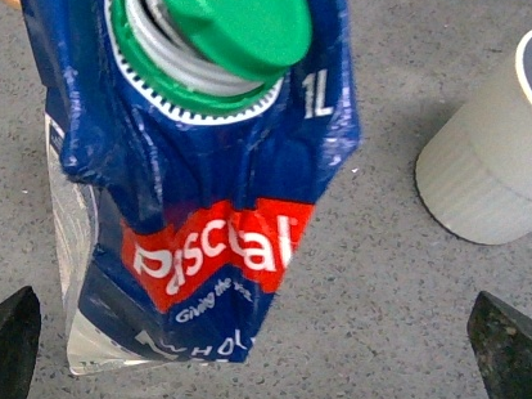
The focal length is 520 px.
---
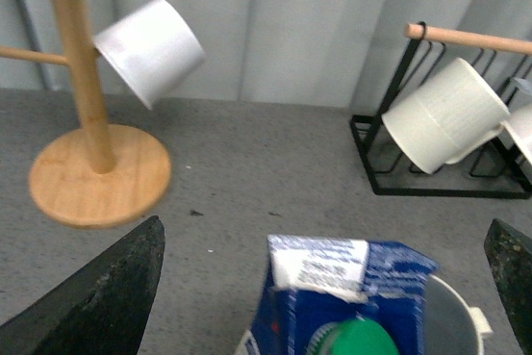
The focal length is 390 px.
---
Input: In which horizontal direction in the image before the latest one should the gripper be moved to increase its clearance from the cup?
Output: left
